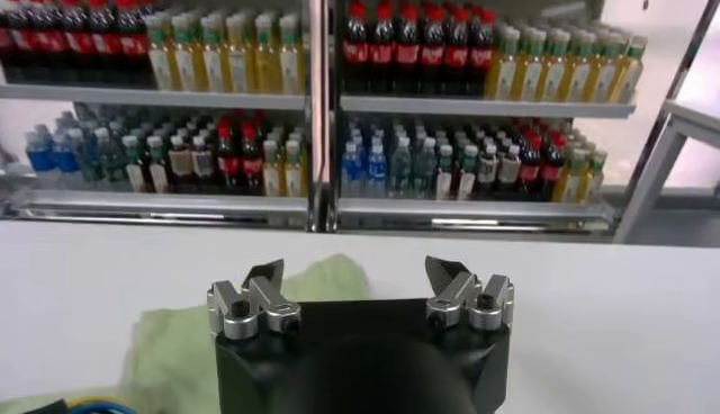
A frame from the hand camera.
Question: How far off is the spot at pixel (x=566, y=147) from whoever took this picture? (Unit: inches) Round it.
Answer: ~47 inches

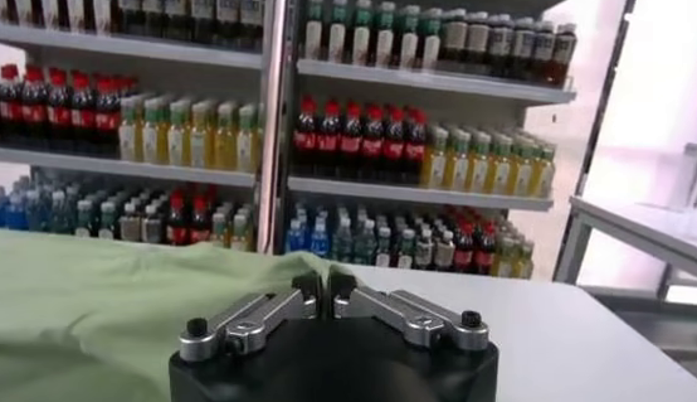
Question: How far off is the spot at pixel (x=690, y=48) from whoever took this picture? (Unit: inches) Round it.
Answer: ~76 inches

